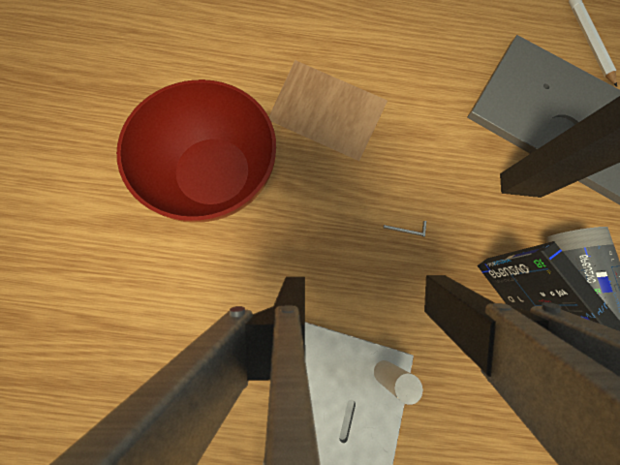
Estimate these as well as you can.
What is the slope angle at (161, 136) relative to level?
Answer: ~55 deg.
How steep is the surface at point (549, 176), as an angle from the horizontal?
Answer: ~90 deg.
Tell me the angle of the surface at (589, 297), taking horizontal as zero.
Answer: ~1 deg.
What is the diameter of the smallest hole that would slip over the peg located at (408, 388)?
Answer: ~1.7 centimeters.
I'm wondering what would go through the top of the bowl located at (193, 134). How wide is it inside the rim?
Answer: ~11.4 centimeters.
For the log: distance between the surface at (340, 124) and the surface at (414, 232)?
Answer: ~12.6 centimeters.
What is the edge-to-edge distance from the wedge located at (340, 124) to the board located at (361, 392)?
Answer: ~15.8 centimeters.
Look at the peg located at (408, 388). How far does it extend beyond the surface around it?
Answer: ~5.0 centimeters.
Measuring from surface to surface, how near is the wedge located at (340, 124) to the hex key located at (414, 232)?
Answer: ~6.7 centimeters.
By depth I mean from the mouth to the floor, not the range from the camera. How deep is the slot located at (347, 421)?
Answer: ~0.6 centimeters.
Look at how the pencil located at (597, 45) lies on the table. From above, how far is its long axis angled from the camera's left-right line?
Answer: ~79 deg.
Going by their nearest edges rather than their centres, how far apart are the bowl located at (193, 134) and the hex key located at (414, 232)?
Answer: ~11.2 centimeters.
